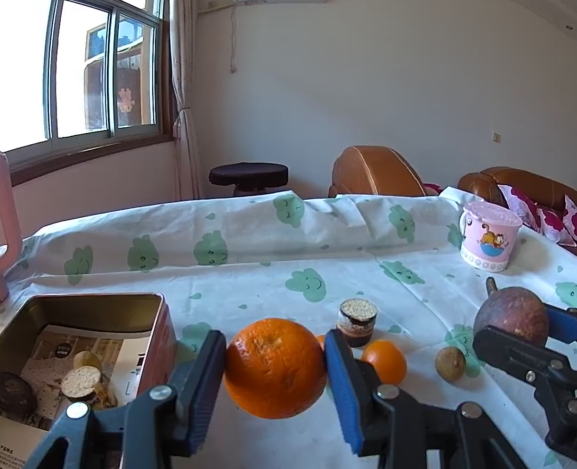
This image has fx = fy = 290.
please estimate depth for the small brown fruit at (450, 363)
Answer in cm.
17.8 cm
Give me the depth of the point at (377, 449). Answer in cm.
5.8 cm
What's the length of the vector from the pink cartoon cup at (490, 237) to the cloud-print cloth at (283, 253) in cm?
30.0 cm
What's the distance to the cloud-print cloth at (283, 253) from the camera position in cm?
37.4 cm
what depth is the open metal tin at (47, 303) at
Answer in cm.
19.2 cm
quick check: the pink cartoon cup at (490, 237) or the point at (448, 103) closer to cam?
the pink cartoon cup at (490, 237)
If I'm looking through this camera, how far away is the point at (491, 385) in cm?
16.8 cm
Depth check: is the point at (312, 71) in front of the point at (452, 432) from the camera's point of view? Return a boolean.
false
